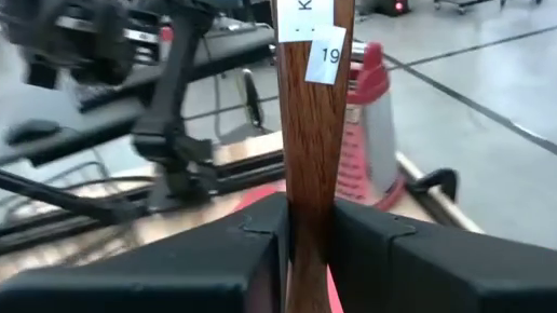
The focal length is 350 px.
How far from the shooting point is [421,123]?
2.381 meters

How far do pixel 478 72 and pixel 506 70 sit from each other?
21.2 centimetres

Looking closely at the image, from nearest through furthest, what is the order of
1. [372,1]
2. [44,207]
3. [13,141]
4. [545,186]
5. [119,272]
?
1. [119,272]
2. [44,207]
3. [13,141]
4. [545,186]
5. [372,1]

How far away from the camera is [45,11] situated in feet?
0.924

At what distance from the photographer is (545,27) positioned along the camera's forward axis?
3.501 metres

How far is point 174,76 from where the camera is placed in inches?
23.26

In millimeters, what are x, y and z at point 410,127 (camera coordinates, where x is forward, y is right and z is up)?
(2344, 887, 193)

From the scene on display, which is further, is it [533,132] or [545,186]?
[533,132]

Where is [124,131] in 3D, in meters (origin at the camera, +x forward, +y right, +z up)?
(0.892, -0.394, 0.065)

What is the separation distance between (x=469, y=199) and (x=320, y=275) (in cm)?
187.3

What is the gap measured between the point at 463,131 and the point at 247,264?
2496mm

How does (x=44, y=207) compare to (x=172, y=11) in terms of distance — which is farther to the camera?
(x=44, y=207)

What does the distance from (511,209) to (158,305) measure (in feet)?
6.360

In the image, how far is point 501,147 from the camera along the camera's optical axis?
2032 millimetres

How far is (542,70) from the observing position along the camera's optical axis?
273.6cm

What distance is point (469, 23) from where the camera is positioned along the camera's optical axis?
12.934 ft

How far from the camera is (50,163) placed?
34.58 inches

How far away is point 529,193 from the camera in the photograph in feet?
5.547

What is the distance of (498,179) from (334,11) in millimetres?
2061

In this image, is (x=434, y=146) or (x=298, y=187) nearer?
(x=298, y=187)

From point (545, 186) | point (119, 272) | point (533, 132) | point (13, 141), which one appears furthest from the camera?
point (533, 132)

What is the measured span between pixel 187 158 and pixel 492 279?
59.7 centimetres

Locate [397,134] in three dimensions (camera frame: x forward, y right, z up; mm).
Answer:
(2298, 784, 146)
